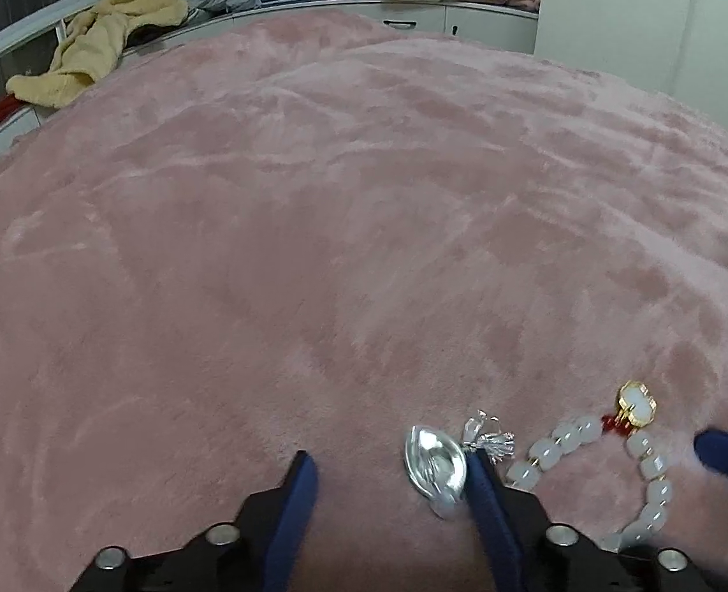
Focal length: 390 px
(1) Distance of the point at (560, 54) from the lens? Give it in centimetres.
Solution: Around 80.7 centimetres.
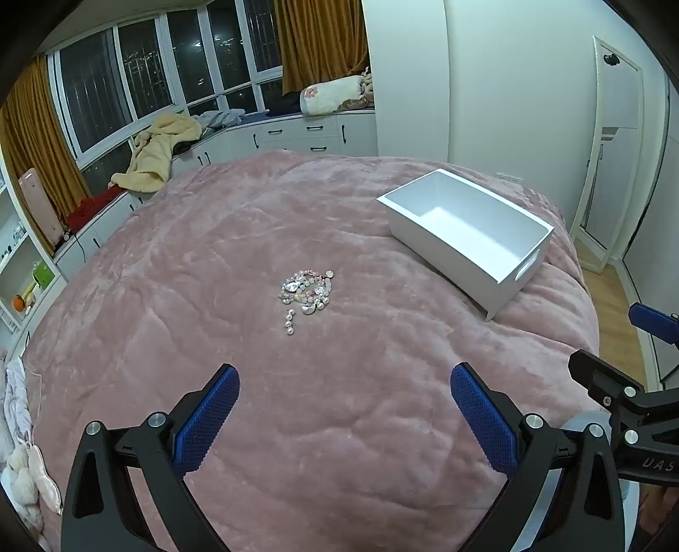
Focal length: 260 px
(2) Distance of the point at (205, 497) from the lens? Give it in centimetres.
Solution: Around 24.2 centimetres.
